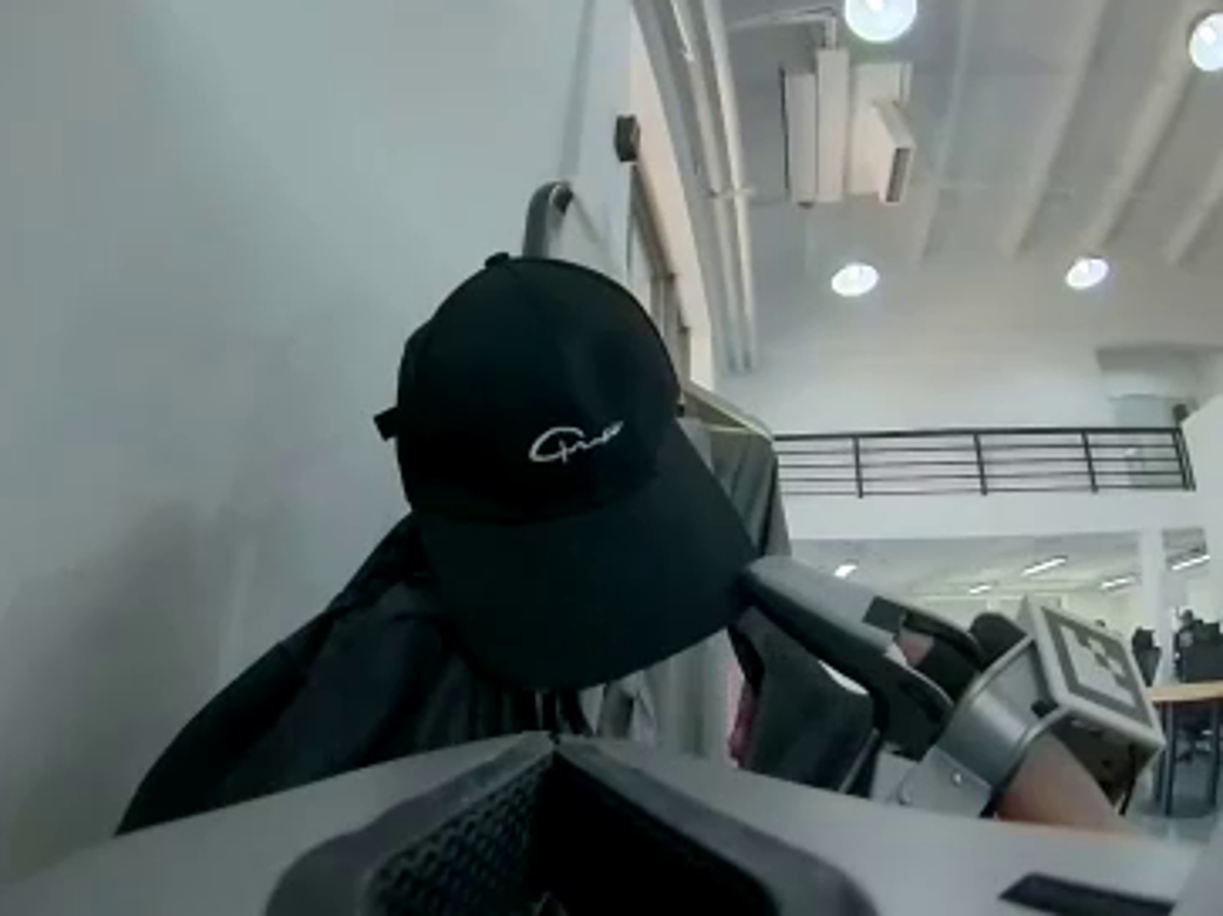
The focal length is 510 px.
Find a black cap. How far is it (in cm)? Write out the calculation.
Location: (584, 543)
Edges: (467, 283), (639, 667)
Span in pixels = √((639 − 467)² + (667 − 283)²) = 421 px
True span ≈ 19.8 cm
Distance from the camera = focal length × true span ÷ span in pixels = 510 × 19.8 ÷ 421 = 24.0 cm
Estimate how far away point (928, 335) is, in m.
5.169
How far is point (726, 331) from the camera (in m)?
5.630
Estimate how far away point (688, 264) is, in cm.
448.3
